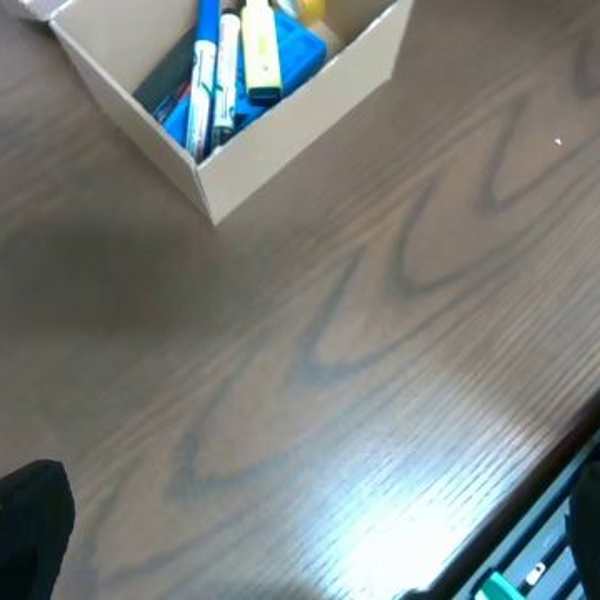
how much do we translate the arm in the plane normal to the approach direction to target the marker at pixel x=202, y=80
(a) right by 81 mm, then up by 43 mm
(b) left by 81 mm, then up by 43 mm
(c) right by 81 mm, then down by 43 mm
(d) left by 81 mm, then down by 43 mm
(b) left by 81 mm, then up by 43 mm
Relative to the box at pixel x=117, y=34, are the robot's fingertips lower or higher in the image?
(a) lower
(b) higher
(a) lower
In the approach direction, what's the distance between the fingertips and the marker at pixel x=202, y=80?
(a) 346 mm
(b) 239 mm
(a) 346 mm
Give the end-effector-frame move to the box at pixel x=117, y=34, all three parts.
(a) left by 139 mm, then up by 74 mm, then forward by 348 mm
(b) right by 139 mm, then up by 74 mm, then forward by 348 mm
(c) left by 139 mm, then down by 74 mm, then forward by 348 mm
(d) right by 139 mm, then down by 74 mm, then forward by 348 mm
(a) left by 139 mm, then up by 74 mm, then forward by 348 mm
